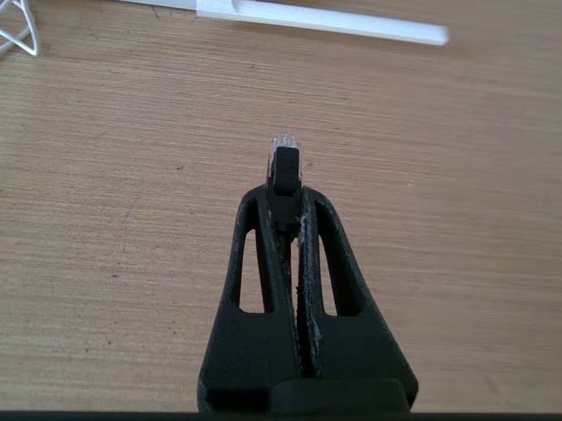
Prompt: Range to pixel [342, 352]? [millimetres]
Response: about 75 mm

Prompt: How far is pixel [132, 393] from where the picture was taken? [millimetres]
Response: about 160 mm

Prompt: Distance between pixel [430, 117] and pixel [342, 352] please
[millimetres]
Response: about 207 mm

